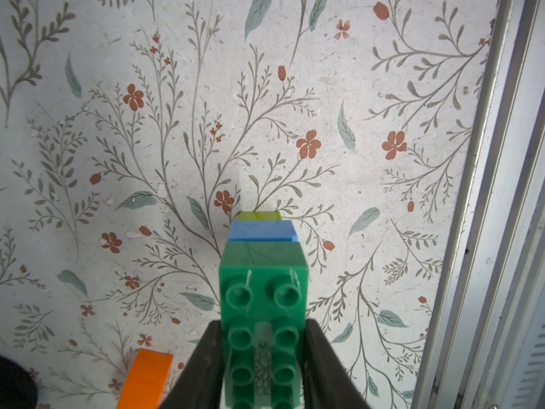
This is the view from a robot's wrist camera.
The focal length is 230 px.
range to point [399, 92] (cm): 16
est. distance point [87, 319] to point [212, 296] (cm): 11
point [203, 389] distance to camera (cm): 6
point [212, 296] depth estimate (cm): 19
